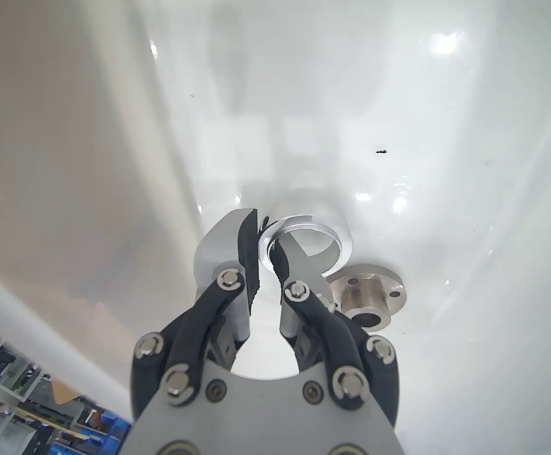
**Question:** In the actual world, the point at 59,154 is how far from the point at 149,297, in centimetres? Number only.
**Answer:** 9.2

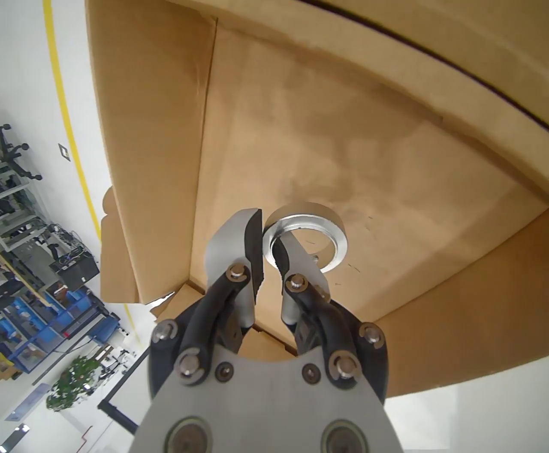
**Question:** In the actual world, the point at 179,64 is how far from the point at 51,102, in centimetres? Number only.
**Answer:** 207.5

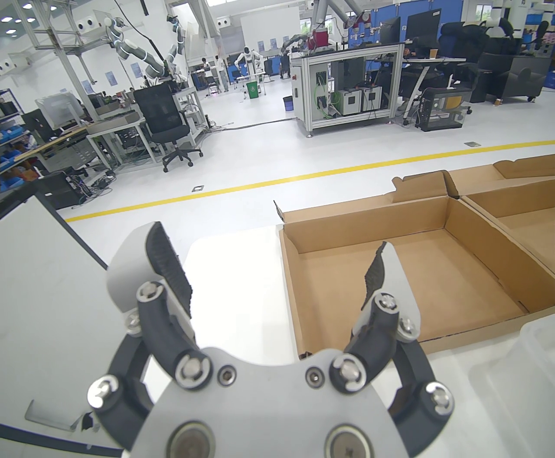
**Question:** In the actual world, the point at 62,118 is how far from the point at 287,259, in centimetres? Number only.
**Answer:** 443.3

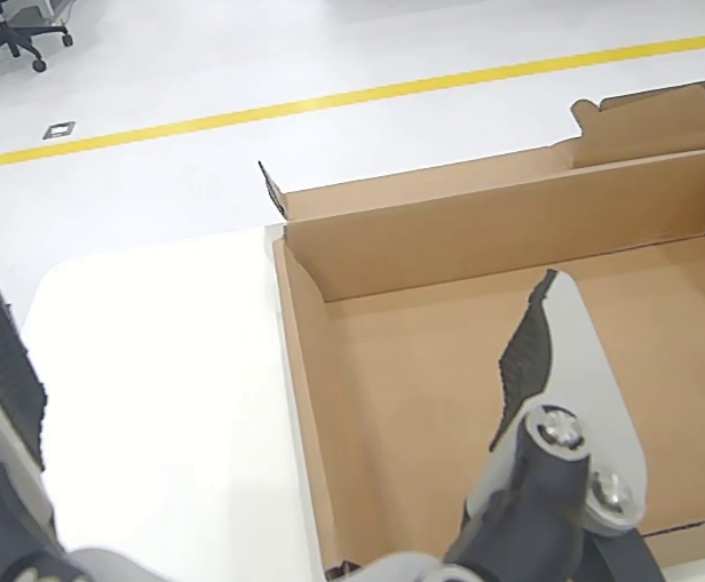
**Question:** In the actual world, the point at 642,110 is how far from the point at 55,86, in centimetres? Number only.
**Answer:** 265.7

